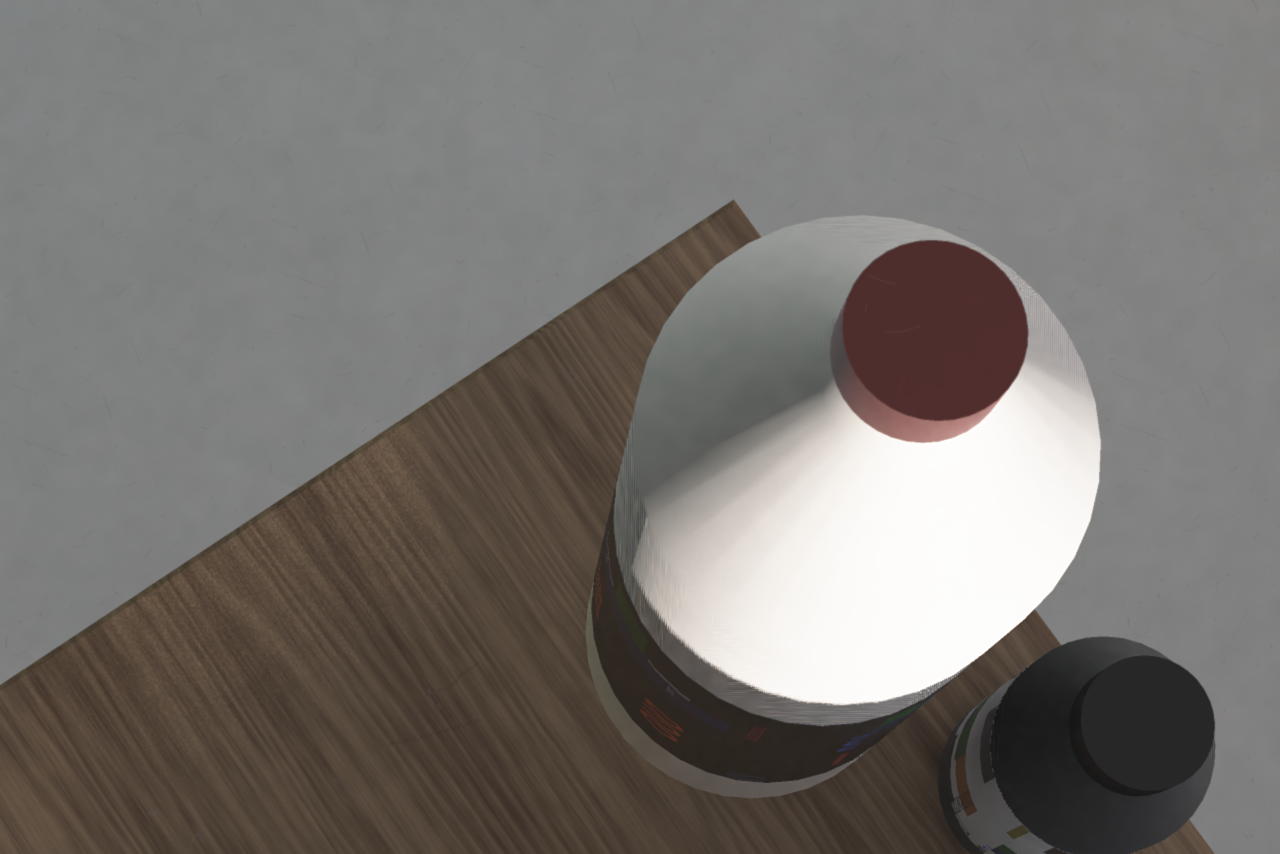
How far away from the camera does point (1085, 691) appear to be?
0.617m

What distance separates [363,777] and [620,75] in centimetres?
96.8

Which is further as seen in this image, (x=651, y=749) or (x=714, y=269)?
(x=651, y=749)

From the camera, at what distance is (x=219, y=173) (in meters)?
1.622

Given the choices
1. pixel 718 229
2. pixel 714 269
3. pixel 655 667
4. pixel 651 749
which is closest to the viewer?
pixel 714 269

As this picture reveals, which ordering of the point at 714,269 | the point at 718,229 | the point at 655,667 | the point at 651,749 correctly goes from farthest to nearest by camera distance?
the point at 718,229, the point at 651,749, the point at 655,667, the point at 714,269

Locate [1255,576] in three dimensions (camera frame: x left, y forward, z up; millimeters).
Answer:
(-355, 1602, -86)

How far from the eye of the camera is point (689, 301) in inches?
20.51

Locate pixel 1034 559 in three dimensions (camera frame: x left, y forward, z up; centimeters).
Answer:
(-7.2, 50.4, -2.4)

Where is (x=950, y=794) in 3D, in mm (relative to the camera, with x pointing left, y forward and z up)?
(-81, 722, -95)

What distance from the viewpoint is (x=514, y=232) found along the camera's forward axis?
63.93 inches

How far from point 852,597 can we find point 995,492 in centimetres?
3.3

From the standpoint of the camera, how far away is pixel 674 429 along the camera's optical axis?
50.5cm

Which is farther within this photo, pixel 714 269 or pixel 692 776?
pixel 692 776

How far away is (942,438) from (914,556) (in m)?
0.037

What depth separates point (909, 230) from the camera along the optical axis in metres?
0.519

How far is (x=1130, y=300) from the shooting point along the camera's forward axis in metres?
1.636

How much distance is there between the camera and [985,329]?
444mm

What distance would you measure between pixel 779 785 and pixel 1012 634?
0.280 feet

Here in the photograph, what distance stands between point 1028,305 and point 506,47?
3.824 feet

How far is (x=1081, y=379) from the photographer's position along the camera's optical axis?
0.520 metres

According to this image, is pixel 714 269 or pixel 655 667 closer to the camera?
pixel 714 269

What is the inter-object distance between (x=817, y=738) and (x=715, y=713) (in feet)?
0.076
